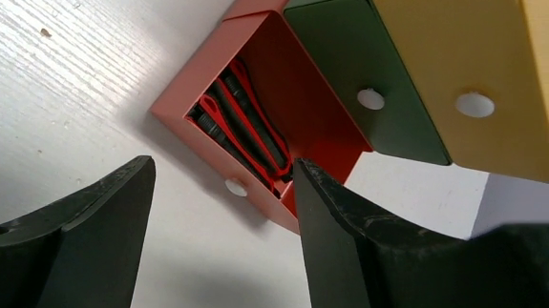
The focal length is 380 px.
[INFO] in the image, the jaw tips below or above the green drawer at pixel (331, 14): below
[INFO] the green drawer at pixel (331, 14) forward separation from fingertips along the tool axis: 12.9 cm
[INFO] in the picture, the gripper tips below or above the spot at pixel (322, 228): above
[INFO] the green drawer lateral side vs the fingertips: right
